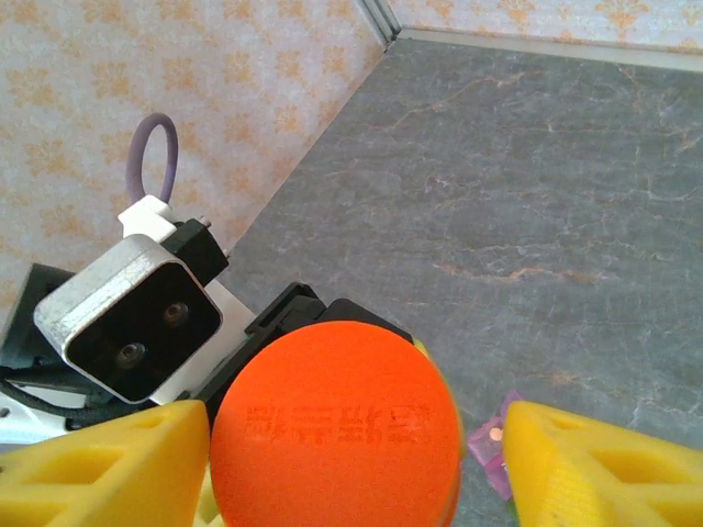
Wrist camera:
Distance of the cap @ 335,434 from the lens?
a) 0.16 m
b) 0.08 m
b)

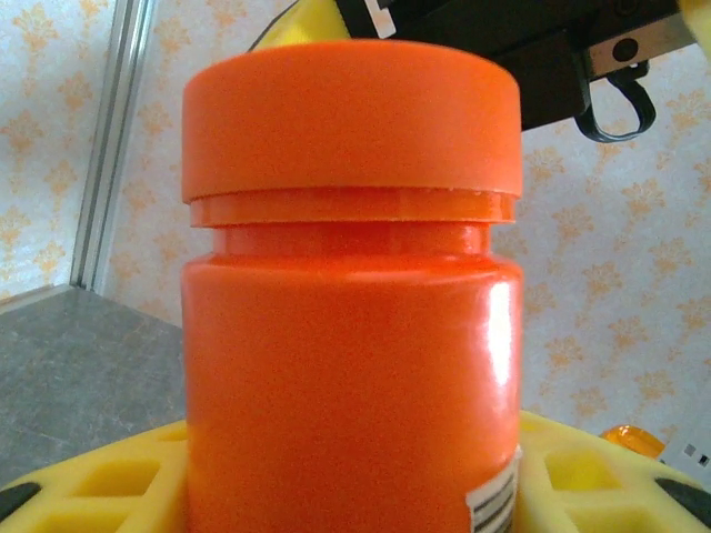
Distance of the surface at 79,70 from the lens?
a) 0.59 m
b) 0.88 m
a)

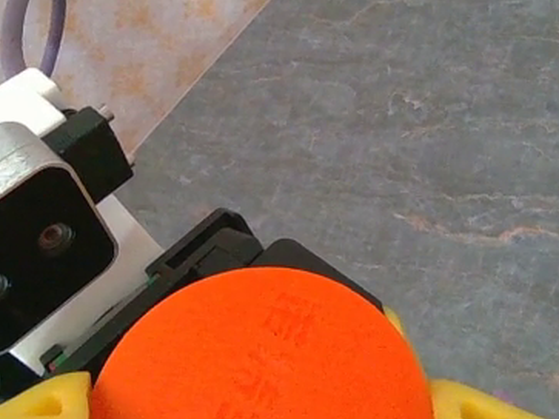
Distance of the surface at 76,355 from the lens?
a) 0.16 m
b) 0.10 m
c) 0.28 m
a)

